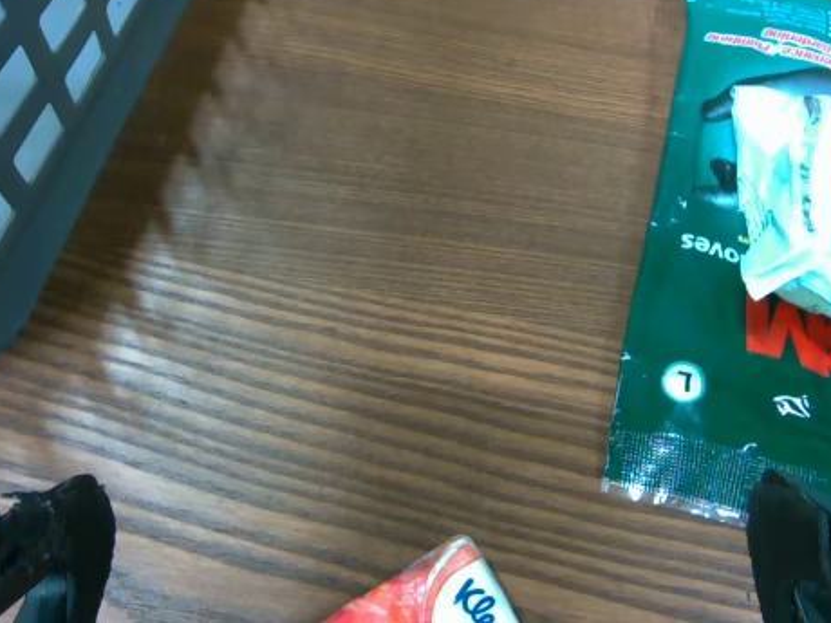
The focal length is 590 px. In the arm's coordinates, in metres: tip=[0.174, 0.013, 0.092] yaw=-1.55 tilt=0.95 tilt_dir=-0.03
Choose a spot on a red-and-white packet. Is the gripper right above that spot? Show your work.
Red-and-white packet: pixel (445, 593)
Spot straight below the gripper: (411, 558)
Error right in the picture ≈ 0.010 m
Error up in the picture ≈ -0.010 m
Picture right, in the arm's axes = (cos(yaw), sin(yaw)) = (cos(-1.55), sin(-1.55)) = (0.021, -1.000)
Picture up, in the arm's axes = (-sin(yaw), cos(yaw)) = (1.000, 0.021)
Move = error right × picture right + error up × picture up = 0.010 × (0.021, -1.000) + (-0.010) × (1.000, 0.021) = (-0.010, -0.010) m
Goal = tip + move = (0.174, 0.013) + (-0.010, -0.010) = (0.164, 0.003) m
Length of the move = √((-0.010)² + (-0.010)²) = 0.014 m
Lined up (within 0.02 m)? 0.014 < 0.02, so yes
